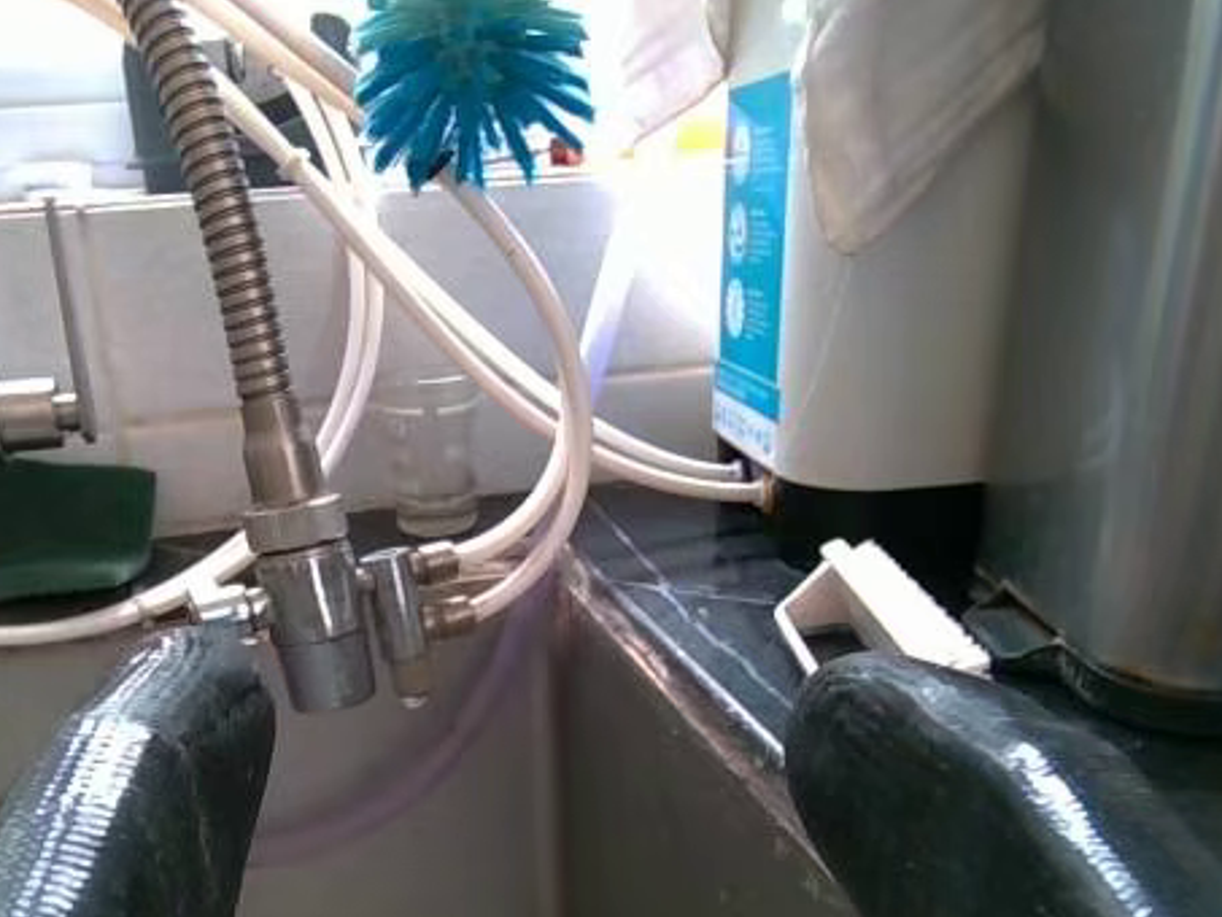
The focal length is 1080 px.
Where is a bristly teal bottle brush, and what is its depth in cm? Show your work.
Location: (476, 55)
Edges: (359, 84), (580, 73)
Size in pixels = sqrt((580 - 359)^2 + (84 - 73)^2) = 221 px
Real size ≈ 5.1 cm
Distance from the camera = focal length * real size / size in pixels = 1080 * 5.1 / 221 = 24.9 cm
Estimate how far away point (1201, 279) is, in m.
0.216
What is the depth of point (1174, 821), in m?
0.067
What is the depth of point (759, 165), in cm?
34.5
